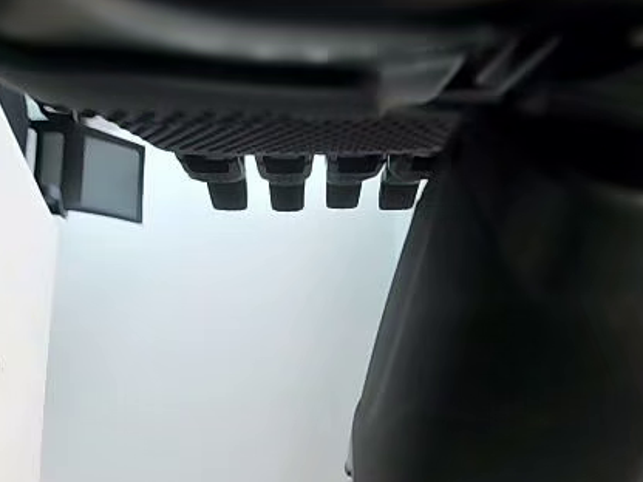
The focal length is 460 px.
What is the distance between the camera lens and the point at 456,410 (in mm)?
53

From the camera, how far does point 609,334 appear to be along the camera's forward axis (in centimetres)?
4.9

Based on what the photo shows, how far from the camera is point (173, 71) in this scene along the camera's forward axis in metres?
0.053

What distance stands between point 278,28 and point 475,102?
2.4 cm

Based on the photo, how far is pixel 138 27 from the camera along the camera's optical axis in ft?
0.158

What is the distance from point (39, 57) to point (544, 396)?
0.067 meters

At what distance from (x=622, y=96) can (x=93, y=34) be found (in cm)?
5.5

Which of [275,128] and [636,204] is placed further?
[275,128]

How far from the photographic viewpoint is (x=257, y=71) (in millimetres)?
52

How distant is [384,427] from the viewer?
59 mm

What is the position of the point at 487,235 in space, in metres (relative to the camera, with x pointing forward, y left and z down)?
(0.052, -0.018, 0.000)

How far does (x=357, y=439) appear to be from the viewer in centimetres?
6.5

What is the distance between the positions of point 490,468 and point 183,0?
6.0cm

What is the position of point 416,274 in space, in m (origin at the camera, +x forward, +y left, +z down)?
(0.060, -0.012, 0.004)

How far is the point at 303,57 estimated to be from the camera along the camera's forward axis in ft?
0.168

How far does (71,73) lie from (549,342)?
0.061 meters

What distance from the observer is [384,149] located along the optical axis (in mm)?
77

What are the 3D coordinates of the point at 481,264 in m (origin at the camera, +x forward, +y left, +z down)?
(0.053, -0.018, 0.003)
